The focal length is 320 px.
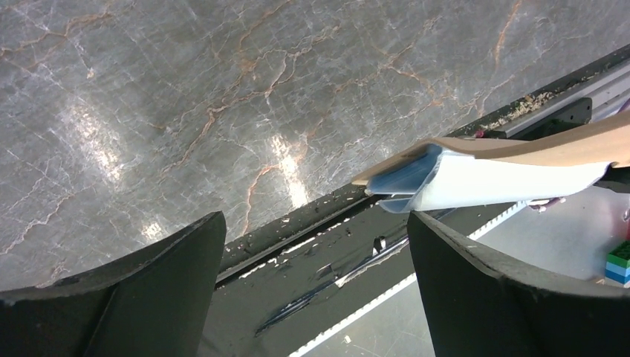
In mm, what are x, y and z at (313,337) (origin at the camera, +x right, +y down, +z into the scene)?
(-8, 171, 349)

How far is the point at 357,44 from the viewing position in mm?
293

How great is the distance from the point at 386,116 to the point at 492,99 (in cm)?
15.8

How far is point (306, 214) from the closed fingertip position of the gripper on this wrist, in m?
0.169

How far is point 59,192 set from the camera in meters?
0.223

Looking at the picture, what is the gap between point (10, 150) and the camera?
8.11 inches

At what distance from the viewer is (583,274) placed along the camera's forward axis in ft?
1.996

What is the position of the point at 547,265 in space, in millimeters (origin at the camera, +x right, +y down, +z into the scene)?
(386, 144, 541)

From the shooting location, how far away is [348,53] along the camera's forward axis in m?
0.291

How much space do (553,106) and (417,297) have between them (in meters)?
0.327

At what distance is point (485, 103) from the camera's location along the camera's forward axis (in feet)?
1.259

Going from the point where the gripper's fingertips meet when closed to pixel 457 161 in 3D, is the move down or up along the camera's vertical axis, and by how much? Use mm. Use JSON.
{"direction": "up", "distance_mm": 26}

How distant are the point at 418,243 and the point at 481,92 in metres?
0.313

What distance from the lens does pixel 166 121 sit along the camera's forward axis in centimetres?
24.1

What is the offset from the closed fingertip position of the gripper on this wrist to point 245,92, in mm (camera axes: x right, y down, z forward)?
(-59, -89, 112)

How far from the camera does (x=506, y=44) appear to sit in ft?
1.230

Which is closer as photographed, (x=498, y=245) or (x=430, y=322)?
(x=430, y=322)

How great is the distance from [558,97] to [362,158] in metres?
0.331

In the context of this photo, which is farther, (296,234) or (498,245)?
(498,245)

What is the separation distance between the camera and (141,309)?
79 millimetres

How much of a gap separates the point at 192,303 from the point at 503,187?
0.430 feet

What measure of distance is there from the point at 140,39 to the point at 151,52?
1.0 cm

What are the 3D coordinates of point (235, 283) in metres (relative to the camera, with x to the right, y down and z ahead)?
(-0.078, 0.096, 0.298)

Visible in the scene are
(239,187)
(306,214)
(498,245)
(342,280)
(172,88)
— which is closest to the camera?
(172,88)

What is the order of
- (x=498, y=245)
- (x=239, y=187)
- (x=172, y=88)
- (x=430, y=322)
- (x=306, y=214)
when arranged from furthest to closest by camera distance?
(x=498, y=245), (x=306, y=214), (x=239, y=187), (x=172, y=88), (x=430, y=322)

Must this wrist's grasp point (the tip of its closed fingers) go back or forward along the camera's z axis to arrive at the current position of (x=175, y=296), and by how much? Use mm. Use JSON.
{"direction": "back", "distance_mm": 52}

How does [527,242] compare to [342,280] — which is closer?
[342,280]
